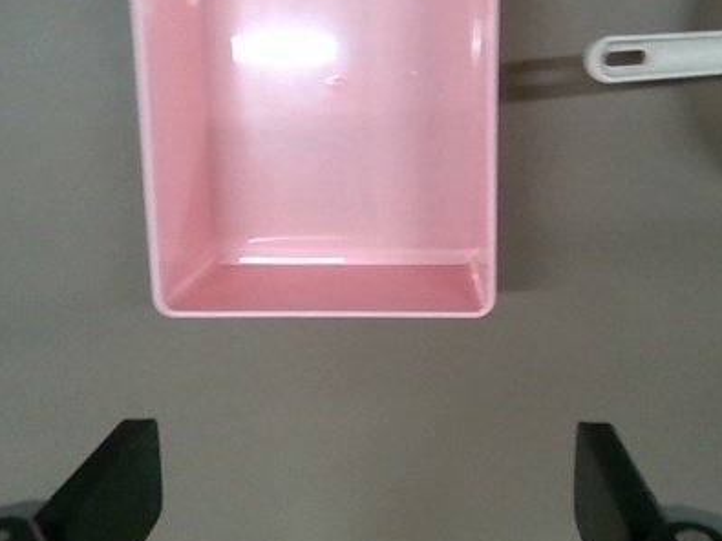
Prompt: how far from the pink bin near (313, 77) are the gripper tips right now
Report lengths in centimetres.
Response: 44.2 cm

